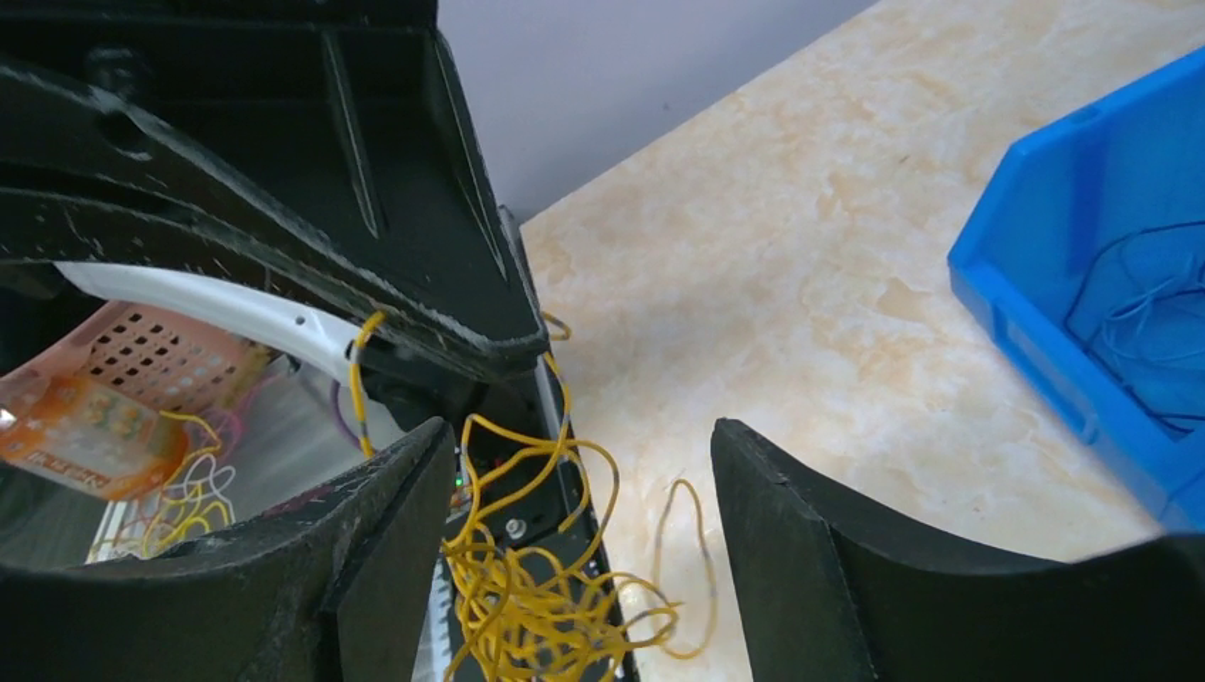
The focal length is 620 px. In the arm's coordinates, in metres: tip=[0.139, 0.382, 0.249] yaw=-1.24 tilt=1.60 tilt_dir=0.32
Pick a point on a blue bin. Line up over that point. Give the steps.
Blue bin: pixel (1077, 255)
Spot straight below the gripper: (586, 430)
Offset right in the picture ≈ 0.200 m
Offset up in the picture ≈ 0.175 m
Picture right, in the arm's axes = (cos(yaw), sin(yaw)) = (cos(-1.24), sin(-1.24)) = (0.325, -0.946)
Picture up, in the arm's axes = (-sin(yaw), cos(yaw)) = (0.946, 0.325)
Move = offset right * picture right + offset up * picture up = 0.200 * (0.325, -0.946) + 0.175 * (0.946, 0.325) = (0.231, -0.132) m
Goal = tip + move = (0.139, 0.382) + (0.231, -0.132) = (0.370, 0.250) m
Length of the move = sqrt(0.231^2 + (-0.132)^2) = 0.266 m
Lined up before the move (within 0.02 m)? 0.266 >= 0.02, so no
